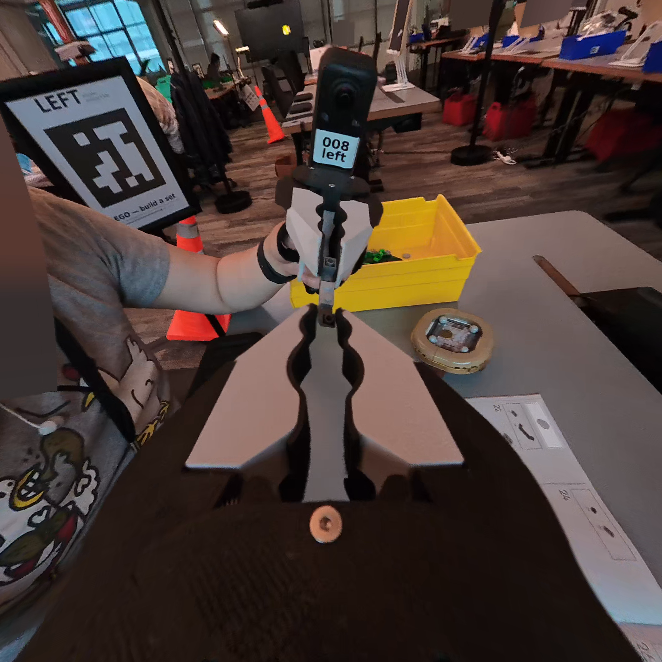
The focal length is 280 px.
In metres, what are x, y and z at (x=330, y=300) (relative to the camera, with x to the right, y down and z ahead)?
(0.000, -0.018, 0.160)

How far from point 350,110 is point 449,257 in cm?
24.6

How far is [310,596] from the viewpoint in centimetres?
4.2

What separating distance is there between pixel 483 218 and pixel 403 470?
7.869 feet

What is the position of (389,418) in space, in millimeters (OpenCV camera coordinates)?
(16, 24, 75)

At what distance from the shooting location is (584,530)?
246 mm

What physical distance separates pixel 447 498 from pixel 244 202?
10.222 ft

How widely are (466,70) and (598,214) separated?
126.12 inches

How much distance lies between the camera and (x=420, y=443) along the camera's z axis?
0.068 m

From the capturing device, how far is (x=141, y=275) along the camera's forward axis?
1.350 feet

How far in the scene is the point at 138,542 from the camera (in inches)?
2.02

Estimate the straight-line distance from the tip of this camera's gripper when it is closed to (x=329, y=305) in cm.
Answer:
0.5

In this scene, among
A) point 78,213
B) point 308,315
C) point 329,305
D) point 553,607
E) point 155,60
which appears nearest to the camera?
point 553,607

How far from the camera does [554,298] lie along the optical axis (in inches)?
17.67

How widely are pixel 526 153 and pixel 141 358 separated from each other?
142.10 inches

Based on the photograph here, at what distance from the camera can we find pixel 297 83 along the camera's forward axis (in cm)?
281.3

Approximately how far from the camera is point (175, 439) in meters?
0.070

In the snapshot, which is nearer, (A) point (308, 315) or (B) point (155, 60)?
(A) point (308, 315)

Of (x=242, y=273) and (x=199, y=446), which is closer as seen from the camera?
(x=199, y=446)

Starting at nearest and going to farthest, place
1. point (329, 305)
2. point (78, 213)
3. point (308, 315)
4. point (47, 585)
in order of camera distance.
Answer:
point (308, 315), point (329, 305), point (47, 585), point (78, 213)

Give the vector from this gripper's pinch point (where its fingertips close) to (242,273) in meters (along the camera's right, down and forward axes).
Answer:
(-0.139, -0.078, 0.288)

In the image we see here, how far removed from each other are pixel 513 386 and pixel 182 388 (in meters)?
0.554

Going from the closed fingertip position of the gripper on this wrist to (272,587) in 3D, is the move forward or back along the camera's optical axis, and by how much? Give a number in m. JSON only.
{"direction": "back", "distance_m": 0.110}

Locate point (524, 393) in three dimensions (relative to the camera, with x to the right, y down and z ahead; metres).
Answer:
(0.242, 0.078, 0.348)

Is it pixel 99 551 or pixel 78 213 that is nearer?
pixel 99 551

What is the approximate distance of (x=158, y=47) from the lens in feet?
16.229

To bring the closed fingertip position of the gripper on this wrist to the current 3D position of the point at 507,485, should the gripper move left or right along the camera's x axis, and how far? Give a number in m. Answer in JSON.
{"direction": "right", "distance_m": 0.039}
